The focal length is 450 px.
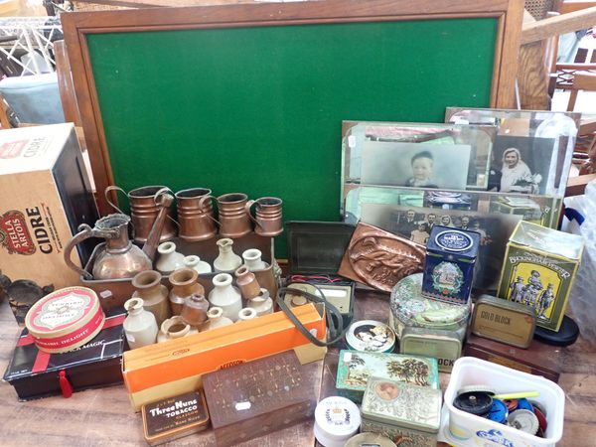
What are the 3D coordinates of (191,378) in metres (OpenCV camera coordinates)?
(-0.20, 0.29, 0.84)

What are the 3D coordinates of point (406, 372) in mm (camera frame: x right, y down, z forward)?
(205, 279, 840)

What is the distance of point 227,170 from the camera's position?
120 centimetres

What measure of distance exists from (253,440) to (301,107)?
746 millimetres

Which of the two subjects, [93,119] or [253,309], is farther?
[93,119]

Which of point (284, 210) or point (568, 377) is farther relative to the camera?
point (284, 210)

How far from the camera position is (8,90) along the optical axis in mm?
2682

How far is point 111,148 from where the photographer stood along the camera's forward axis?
1.21m

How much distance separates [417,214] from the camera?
1086mm

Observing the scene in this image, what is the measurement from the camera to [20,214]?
97 centimetres

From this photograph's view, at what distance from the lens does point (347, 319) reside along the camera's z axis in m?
1.03

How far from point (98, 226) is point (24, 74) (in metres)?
3.43

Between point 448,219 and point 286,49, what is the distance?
557mm

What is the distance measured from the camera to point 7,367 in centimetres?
95

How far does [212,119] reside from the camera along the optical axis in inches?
45.1

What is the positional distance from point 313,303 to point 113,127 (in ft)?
2.31

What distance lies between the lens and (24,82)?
8.74 feet

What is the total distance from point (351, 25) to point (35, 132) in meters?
0.80

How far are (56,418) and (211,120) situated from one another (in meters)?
0.74

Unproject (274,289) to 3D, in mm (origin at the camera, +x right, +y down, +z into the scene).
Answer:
(-55, 154, 1043)
